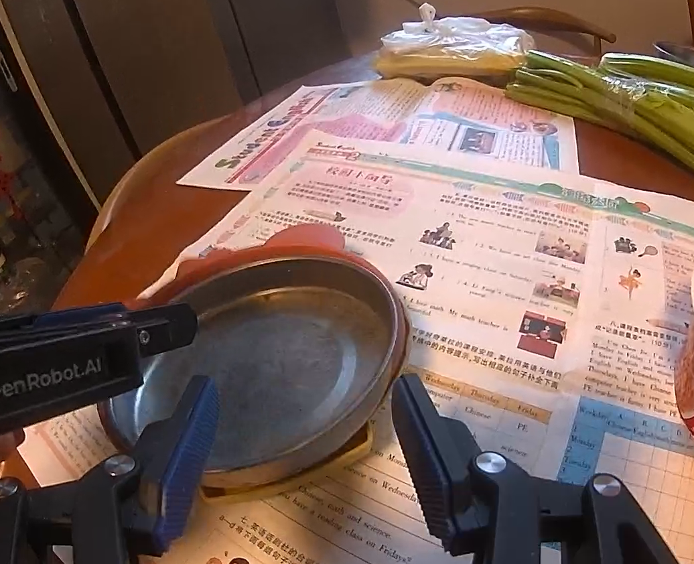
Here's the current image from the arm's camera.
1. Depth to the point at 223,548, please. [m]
0.147m
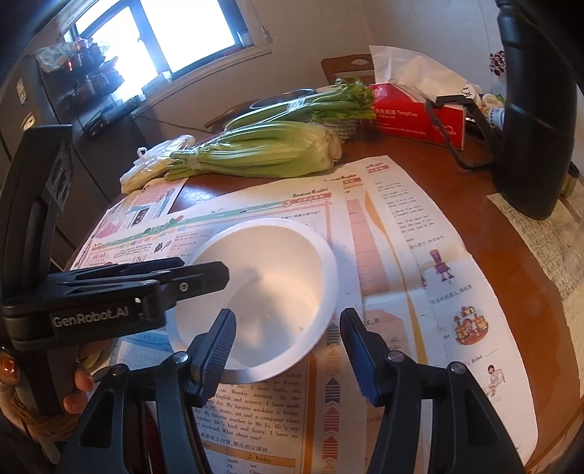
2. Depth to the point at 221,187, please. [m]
0.330m
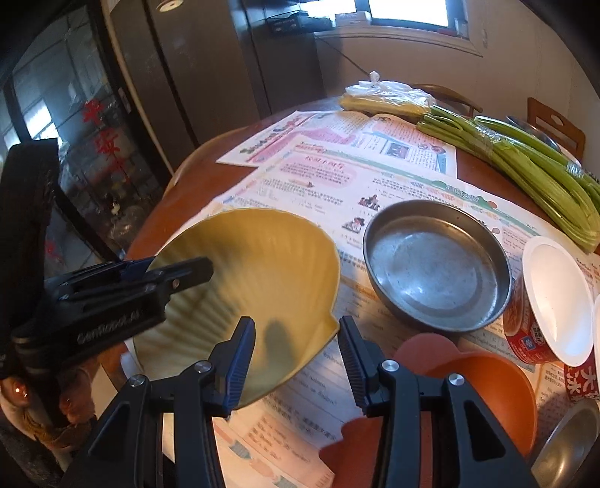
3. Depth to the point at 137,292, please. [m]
0.081m
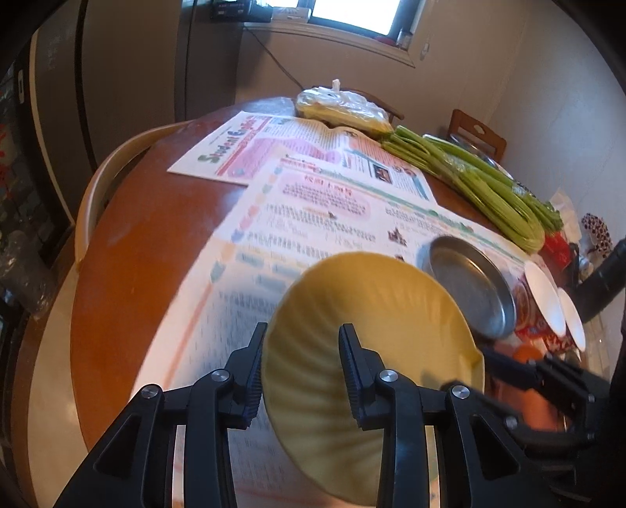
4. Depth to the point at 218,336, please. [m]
0.148m
